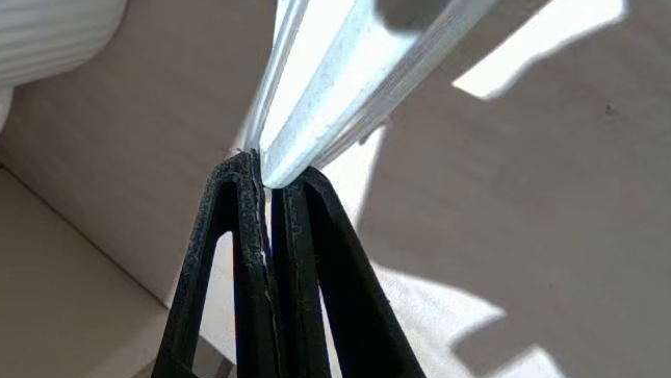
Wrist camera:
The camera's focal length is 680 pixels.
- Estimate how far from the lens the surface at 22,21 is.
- Seen from the camera, the surface at 22,21 lies at a depth of 0.196m.
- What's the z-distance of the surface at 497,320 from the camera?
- The distance from the camera to the surface at 497,320 is 0.220m.
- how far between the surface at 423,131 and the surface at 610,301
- The distance from the surface at 423,131 to the surface at 610,301 is 0.069m.
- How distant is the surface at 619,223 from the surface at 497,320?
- The surface at 497,320 and the surface at 619,223 are 0.047m apart.
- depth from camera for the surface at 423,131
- The z-distance from the camera to the surface at 423,131 is 0.206m.
